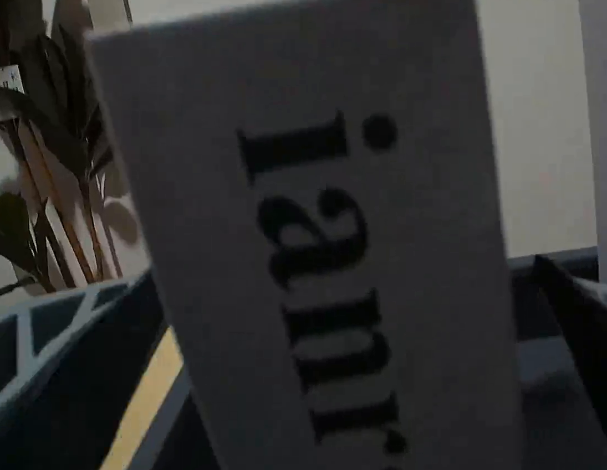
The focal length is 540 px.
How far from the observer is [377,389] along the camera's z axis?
3.10 inches

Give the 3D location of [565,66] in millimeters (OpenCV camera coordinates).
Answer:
(615, -381, 1164)

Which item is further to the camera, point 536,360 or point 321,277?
point 536,360

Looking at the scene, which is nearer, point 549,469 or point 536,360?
point 549,469

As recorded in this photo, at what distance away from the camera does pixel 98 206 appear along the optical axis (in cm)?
157.5

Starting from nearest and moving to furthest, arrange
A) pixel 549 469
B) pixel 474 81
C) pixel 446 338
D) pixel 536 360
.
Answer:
pixel 474 81 → pixel 446 338 → pixel 549 469 → pixel 536 360

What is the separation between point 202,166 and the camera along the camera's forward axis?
0.204 feet

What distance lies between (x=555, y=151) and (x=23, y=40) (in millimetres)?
1416

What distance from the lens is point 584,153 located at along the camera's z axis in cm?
123.9

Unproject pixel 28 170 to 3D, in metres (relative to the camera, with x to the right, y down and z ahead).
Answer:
(-0.719, -0.152, 1.413)

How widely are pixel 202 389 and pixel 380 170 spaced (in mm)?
41

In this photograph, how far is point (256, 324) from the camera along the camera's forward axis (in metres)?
0.074

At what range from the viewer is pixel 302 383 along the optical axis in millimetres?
78

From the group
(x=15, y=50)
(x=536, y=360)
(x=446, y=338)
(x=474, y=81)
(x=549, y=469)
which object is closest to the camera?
(x=474, y=81)

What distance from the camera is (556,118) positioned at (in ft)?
3.996

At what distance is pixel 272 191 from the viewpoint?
0.207 ft

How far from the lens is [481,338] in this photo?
75mm

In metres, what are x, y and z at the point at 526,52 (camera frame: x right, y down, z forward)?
(0.520, -0.415, 1.169)

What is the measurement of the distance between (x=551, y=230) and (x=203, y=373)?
4.643 feet

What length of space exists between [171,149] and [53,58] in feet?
4.838
